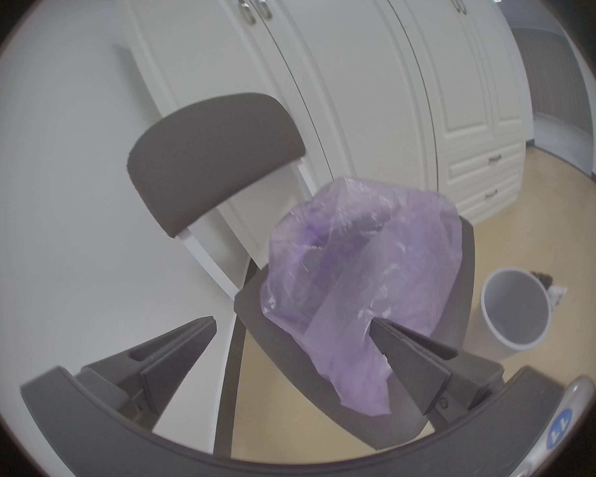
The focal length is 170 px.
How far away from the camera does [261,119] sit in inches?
12.93

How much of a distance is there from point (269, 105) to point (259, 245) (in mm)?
469

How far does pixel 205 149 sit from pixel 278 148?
0.544 feet

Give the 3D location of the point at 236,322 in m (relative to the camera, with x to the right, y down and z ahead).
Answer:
(-0.284, 0.395, 0.722)

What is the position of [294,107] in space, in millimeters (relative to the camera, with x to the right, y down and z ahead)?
(-8, -357, 394)

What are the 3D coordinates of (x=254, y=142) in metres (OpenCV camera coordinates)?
(-0.091, -0.203, 0.324)

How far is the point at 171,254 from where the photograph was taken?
525 mm

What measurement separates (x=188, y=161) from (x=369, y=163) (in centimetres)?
49.4

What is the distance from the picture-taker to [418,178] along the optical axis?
519 mm

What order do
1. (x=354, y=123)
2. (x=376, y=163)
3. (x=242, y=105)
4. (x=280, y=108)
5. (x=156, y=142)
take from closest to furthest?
(x=156, y=142)
(x=242, y=105)
(x=280, y=108)
(x=354, y=123)
(x=376, y=163)

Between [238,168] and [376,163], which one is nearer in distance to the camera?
[238,168]

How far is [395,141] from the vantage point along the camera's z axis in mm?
449

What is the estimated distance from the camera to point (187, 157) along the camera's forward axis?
0.245 meters

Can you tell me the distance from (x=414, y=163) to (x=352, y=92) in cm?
31.0

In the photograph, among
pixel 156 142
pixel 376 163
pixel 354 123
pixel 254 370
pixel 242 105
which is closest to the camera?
pixel 156 142

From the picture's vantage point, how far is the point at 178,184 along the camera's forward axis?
241 millimetres

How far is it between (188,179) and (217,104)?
0.564ft

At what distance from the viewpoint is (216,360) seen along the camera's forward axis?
0.518 metres

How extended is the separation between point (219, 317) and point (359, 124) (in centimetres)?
86.6

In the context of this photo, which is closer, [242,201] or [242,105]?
[242,105]

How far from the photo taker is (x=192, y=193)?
259mm

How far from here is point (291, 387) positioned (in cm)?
48.9

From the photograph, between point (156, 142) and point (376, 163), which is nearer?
point (156, 142)
